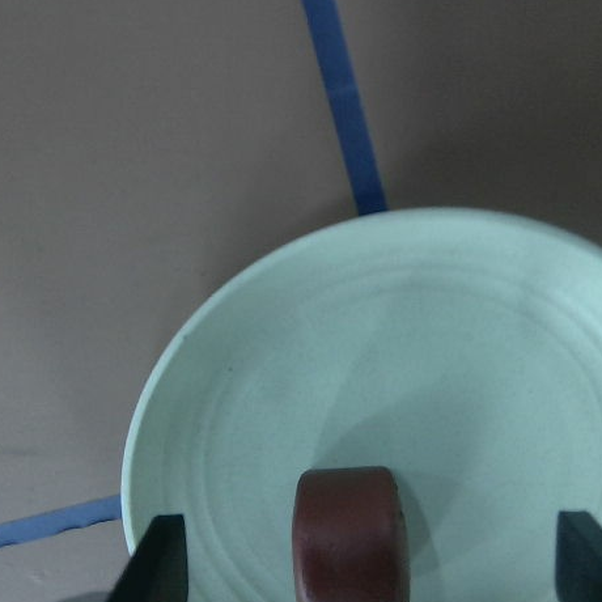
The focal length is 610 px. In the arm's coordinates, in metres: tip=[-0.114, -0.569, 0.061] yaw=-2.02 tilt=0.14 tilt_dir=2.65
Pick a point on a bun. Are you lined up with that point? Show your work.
Bun: at (347, 543)
Spot straight below the gripper: (356, 431)
Error right in the picture ≈ -0.005 m
Error up in the picture ≈ -0.022 m
Picture right, in the arm's axes = (cos(yaw), sin(yaw)) = (cos(-2.02), sin(-2.02)) = (-0.434, -0.901)
Picture up, in the arm's axes = (-sin(yaw), cos(yaw)) = (0.901, -0.434)
Move = error right * picture right + error up * picture up = -0.005 * (-0.434, -0.901) + (-0.022) * (0.901, -0.434) = (-0.018, 0.014) m
Goal = tip + move = (-0.114, -0.569) + (-0.018, 0.014) = (-0.132, -0.555) m
Distance to move = sqrt((-0.018)^2 + 0.014^2) = 0.023 m
Lined up (within 0.02 m)? 0.023 >= 0.02, so no
